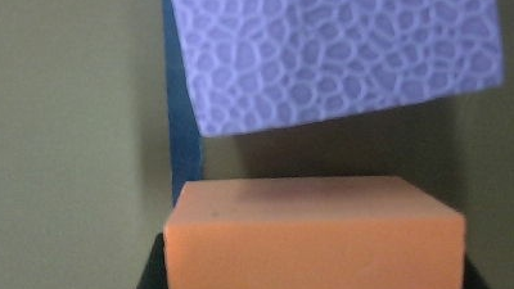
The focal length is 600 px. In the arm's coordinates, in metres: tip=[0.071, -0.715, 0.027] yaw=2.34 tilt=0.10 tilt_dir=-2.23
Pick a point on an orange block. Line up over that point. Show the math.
Orange block: at (315, 285)
Going straight down, the gripper lands at: (304, 261)
Offset right in the picture ~ 0.001 m
Offset up in the picture ~ 0.006 m, ignoring height (the point only appears below the landing spot because of the viewpoint)
Picture right, in the arm's axes = (cos(yaw), sin(yaw)) = (cos(2.34), sin(2.34)) = (-0.696, 0.718)
Picture up, in the arm's axes = (-sin(yaw), cos(yaw)) = (-0.718, -0.696)
Move = offset right * picture right + offset up * picture up = 0.001 * (-0.696, 0.718) + 0.006 * (-0.718, -0.696) = (-0.005, -0.003) m
Goal = tip + move = (0.071, -0.715) + (-0.005, -0.003) = (0.066, -0.718) m
Length of the move = sqrt((-0.005)**2 + (-0.003)**2) = 0.006 m
Lined up already (within 0.02 m)? 0.006 < 0.02, so yes
